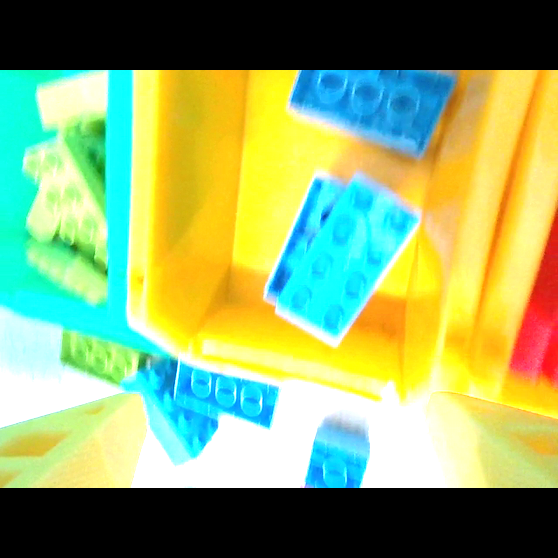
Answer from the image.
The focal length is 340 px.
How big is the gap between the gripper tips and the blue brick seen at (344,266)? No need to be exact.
7 cm

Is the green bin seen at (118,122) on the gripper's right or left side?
left

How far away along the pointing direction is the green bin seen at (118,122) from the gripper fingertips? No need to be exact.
6 cm

